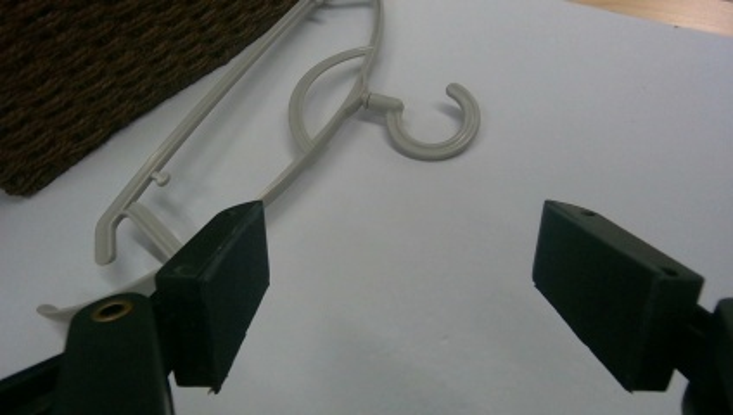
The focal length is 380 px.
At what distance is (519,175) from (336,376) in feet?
0.537

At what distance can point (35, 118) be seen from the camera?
0.824ft

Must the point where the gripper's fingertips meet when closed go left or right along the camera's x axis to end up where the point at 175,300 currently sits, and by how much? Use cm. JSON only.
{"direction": "left", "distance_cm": 4.3}

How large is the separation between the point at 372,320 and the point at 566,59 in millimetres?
257

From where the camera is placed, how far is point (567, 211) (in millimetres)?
92

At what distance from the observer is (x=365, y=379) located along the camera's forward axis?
7.22 inches

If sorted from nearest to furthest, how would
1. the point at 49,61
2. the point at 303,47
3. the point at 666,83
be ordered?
the point at 49,61 < the point at 666,83 < the point at 303,47

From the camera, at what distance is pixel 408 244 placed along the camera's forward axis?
22.1 cm

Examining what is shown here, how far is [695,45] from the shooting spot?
0.964 ft

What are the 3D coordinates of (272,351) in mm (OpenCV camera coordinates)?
(-49, 75, 195)

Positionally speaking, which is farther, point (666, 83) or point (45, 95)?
point (666, 83)

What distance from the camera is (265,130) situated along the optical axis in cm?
28.5

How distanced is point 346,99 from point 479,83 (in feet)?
0.342

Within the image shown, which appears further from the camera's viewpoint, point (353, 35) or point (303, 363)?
point (353, 35)

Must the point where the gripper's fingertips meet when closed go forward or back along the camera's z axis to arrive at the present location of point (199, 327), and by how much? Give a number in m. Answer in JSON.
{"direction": "back", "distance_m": 0.044}

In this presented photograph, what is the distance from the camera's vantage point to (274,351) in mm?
195

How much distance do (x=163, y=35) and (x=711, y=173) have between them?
390mm

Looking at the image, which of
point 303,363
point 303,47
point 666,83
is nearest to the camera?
point 303,363

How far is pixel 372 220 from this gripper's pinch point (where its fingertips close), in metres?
0.120

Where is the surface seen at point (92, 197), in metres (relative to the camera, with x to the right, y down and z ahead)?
(-0.193, -0.006, 0.263)

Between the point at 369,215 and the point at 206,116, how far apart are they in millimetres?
164

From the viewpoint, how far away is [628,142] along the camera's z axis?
0.248 metres

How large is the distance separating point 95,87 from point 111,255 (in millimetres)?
129

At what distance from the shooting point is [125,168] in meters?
0.277

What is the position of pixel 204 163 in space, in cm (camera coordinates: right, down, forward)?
(-11.7, -3.2, 27.2)

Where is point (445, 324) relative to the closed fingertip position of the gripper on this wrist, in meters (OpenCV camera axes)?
(0.032, 0.054, 0.082)

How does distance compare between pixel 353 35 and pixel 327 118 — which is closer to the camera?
pixel 327 118
